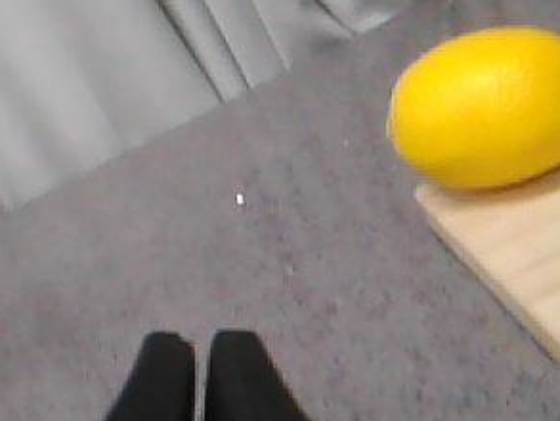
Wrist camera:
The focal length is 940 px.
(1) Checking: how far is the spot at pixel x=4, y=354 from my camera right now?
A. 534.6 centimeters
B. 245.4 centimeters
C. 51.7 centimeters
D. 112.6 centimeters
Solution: C. 51.7 centimeters
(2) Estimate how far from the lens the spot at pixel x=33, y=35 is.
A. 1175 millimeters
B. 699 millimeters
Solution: B. 699 millimeters
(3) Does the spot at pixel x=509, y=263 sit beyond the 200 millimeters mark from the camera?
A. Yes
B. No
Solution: A. Yes
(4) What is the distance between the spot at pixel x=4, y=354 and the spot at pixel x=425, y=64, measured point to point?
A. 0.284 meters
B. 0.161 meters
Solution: A. 0.284 meters
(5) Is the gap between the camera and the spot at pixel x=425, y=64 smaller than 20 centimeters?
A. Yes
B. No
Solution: B. No
